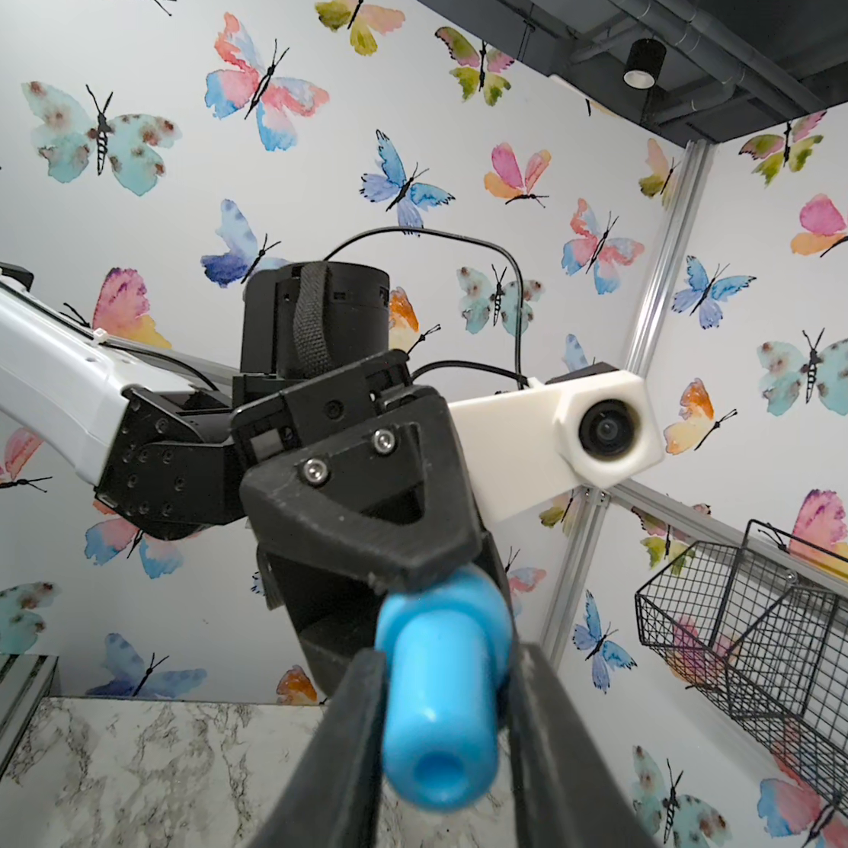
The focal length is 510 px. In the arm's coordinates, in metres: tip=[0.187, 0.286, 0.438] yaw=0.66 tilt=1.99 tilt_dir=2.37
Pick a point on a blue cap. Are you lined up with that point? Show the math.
Blue cap: pixel (443, 633)
Where the gripper would land if it went straight down: (438, 680)
Gap right in the image ≈ -0.004 m
Gap up in the image ≈ -0.016 m (measured parallel to the ground, though from here the point appears above the landing spot)
Image right, in the arm's axes = (cos(yaw), sin(yaw)) = (cos(0.66), sin(0.66)) = (0.790, 0.613)
Image up, in the arm's axes = (-sin(yaw), cos(yaw)) = (-0.613, 0.790)
Move = gap right × image right + gap up × image up = -0.004 × (0.790, 0.613) + (-0.016) × (-0.613, 0.790) = (0.007, -0.015) m
Target = tip + move = (0.187, 0.286) + (0.007, -0.015) = (0.194, 0.271) m
Length of the move = √(0.007² + (-0.015)²) = 0.017 m
Lined up (within 0.02 m)? 0.017 < 0.02, so yes
